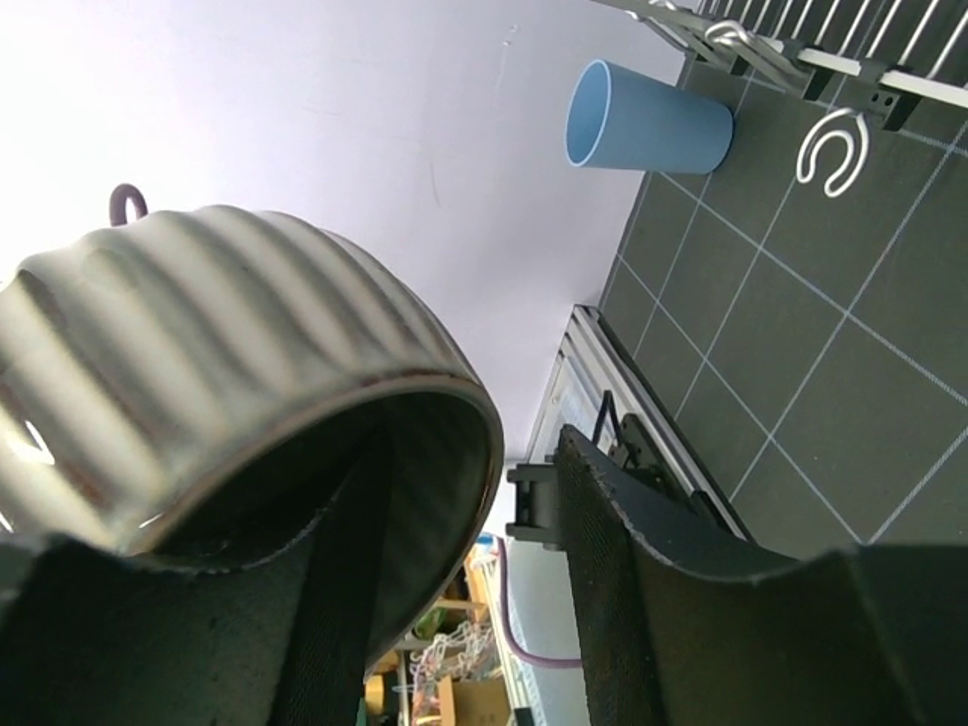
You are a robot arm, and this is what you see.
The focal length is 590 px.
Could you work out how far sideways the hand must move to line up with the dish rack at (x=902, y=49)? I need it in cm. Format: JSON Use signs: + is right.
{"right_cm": 25.2}

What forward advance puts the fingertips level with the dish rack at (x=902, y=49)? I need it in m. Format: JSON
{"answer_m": 0.291}

